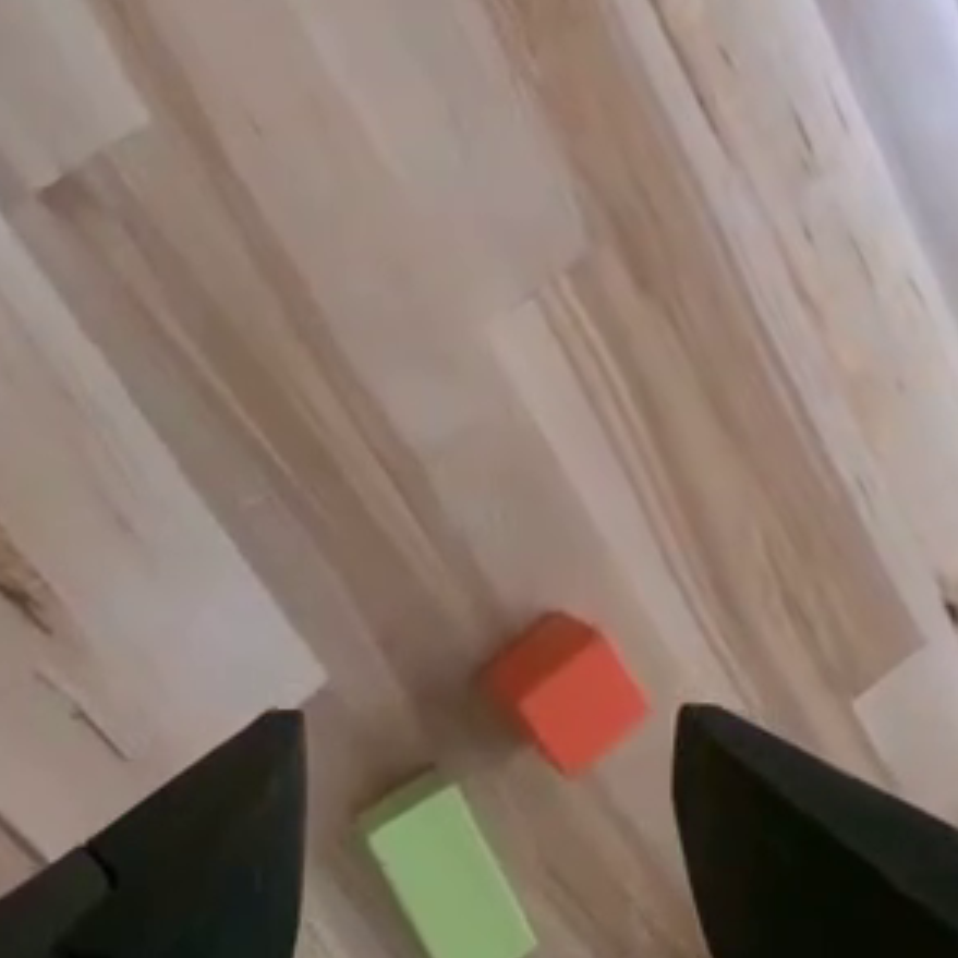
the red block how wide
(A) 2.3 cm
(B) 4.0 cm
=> B
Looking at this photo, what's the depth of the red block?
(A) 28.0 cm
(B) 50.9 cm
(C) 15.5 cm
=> A
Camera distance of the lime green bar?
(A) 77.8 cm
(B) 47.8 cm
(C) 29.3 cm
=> C
